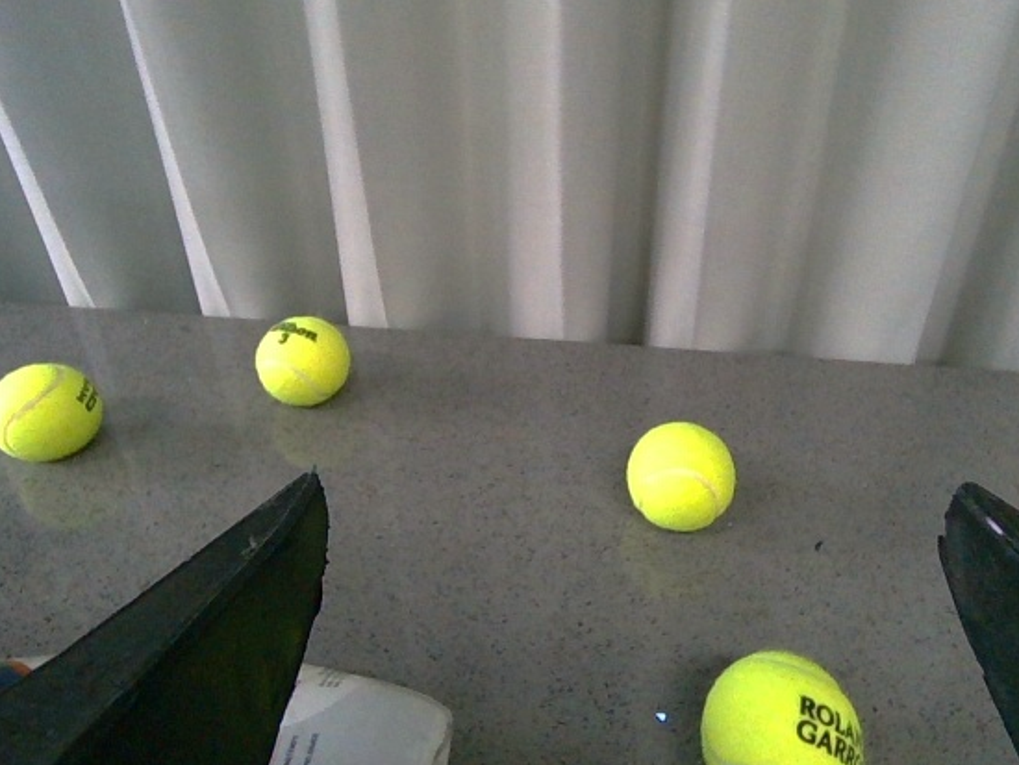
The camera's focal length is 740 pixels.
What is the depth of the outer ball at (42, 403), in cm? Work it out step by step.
True span ≈ 6.7 cm
Edges: (42, 363), (42, 462)
Apparent span = 462 - 363 = 99 px
Depth = focal length × true span / apparent span = 740 × 6.7 / 99 = 50.1 cm
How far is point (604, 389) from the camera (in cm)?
61.2
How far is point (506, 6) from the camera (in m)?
0.55
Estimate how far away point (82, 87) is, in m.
0.61
